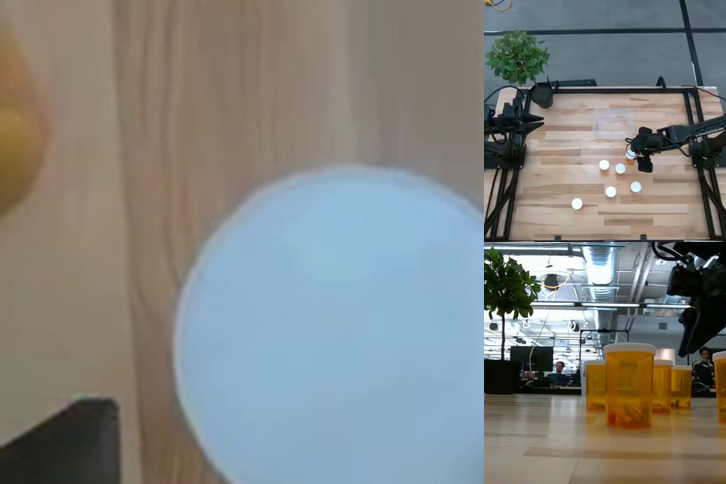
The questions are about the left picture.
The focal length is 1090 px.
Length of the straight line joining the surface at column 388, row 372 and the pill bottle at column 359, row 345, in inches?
Roughly 0.2 in.

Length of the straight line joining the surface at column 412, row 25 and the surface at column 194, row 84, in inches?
Roughly 1.7 in.

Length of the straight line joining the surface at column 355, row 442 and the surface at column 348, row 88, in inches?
Roughly 3.7 in.

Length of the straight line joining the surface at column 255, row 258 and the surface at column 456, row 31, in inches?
Roughly 3.7 in.

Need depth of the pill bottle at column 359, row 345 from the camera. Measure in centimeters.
Roughly 12.8 cm.

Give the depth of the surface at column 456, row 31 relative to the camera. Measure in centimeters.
Roughly 20.6 cm.

